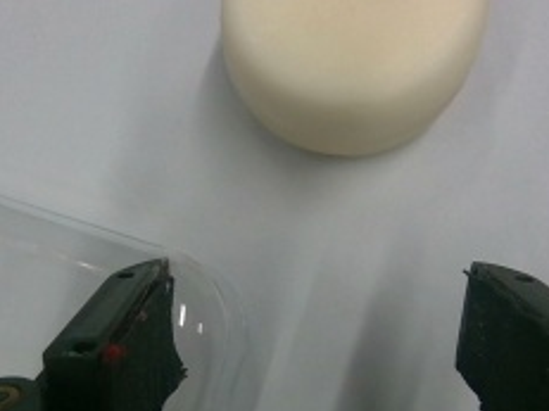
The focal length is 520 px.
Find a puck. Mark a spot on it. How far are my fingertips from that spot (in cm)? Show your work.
Where the fingertips would meet: pixel (317, 312), depth ≈ 11.2 cm
Puck: pixel (352, 62), depth ≈ 11.5 cm
Ahead = object depth - fingertip depth = 11.5 - 11.2 = 0.3 cm
Right of the fingertips ≈ 0.8 cm
Down from the fingertips ≈ -5.6 cm
Total distance = √(ahead² + right² + down²) = √(0.3² + 0.8² + (-5.6)²) = 5.7 cm
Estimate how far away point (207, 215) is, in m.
0.155
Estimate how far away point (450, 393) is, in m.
0.139
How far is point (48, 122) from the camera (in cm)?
16.8
